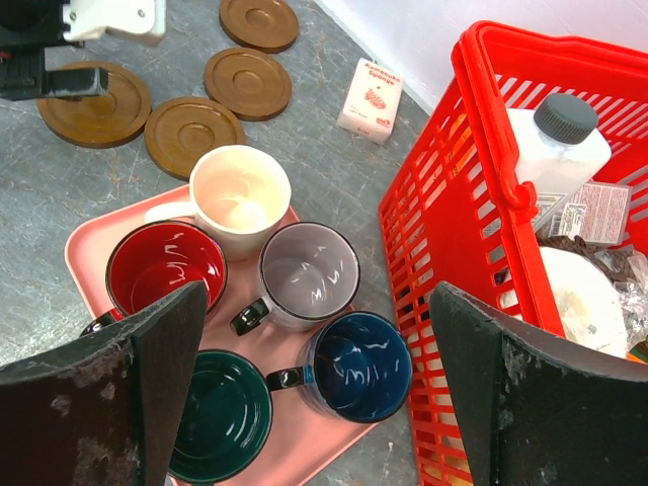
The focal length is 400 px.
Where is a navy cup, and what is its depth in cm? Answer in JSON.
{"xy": [351, 375], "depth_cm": 40.0}
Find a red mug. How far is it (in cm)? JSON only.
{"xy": [163, 255], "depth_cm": 35.1}
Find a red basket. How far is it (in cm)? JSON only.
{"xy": [456, 187], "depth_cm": 31.0}
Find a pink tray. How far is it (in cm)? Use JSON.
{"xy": [305, 440], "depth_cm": 36.7}
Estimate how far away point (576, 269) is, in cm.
28.1
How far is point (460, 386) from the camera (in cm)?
11.9
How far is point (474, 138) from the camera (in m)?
0.27
